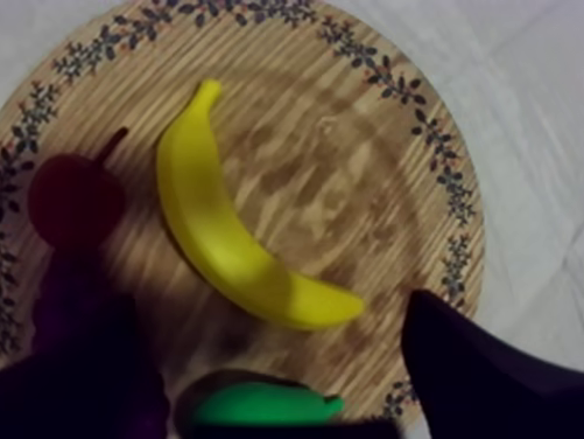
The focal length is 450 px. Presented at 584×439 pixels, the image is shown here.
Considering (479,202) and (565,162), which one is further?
(565,162)

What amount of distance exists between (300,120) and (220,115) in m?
0.046

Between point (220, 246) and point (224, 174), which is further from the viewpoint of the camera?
point (224, 174)

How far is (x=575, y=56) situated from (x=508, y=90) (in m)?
0.108

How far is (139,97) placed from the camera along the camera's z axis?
23.3cm

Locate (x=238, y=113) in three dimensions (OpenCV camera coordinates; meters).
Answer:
(-0.030, -0.060, 0.249)

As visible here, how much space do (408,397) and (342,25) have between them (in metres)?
0.243

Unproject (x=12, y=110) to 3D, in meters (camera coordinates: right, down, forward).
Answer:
(-0.154, -0.061, 0.210)

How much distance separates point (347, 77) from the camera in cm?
26.1

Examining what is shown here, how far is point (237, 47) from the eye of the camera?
0.245m

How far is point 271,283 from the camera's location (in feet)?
0.757

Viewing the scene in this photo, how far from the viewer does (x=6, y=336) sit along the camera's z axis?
0.214 metres

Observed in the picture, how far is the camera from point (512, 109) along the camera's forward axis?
0.308 meters

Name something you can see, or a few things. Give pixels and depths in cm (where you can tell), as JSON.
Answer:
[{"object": "pear", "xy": [259, 406]}, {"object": "small red fruit", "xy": [72, 199], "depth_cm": 19.4}, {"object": "banana", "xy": [223, 245], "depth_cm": 22.0}]

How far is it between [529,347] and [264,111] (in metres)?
0.272

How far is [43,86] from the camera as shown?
0.216 meters

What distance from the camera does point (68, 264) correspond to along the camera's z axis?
0.691 feet
